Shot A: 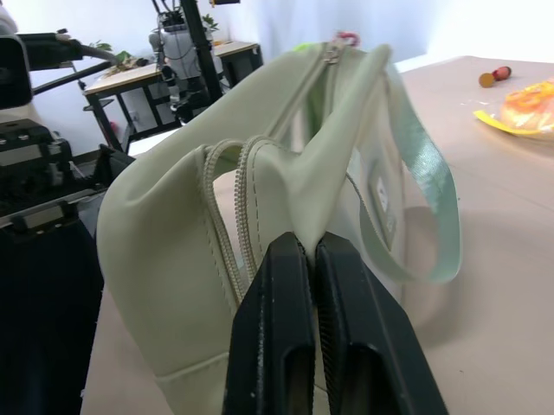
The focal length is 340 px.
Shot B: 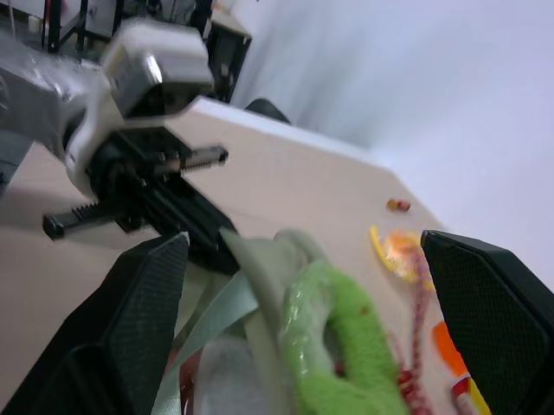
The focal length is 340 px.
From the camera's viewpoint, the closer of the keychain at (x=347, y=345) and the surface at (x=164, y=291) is the surface at (x=164, y=291).
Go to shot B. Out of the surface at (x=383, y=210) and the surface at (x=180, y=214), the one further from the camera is the surface at (x=383, y=210).
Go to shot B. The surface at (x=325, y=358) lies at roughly 13.1 centimeters from the camera.
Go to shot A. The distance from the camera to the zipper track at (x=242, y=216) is 11.2 centimeters.
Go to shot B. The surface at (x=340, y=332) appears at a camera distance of 14.7 centimeters.
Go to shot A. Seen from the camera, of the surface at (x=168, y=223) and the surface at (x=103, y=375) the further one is the surface at (x=103, y=375).
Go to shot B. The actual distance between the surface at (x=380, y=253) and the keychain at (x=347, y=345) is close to 36.4 centimeters.
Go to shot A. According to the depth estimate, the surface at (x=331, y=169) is 9.8 centimeters from the camera.
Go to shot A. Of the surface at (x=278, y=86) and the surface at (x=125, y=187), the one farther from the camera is the surface at (x=278, y=86).
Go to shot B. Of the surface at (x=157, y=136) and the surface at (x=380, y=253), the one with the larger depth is the surface at (x=380, y=253).
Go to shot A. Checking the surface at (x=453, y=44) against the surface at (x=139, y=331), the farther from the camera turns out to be the surface at (x=453, y=44).
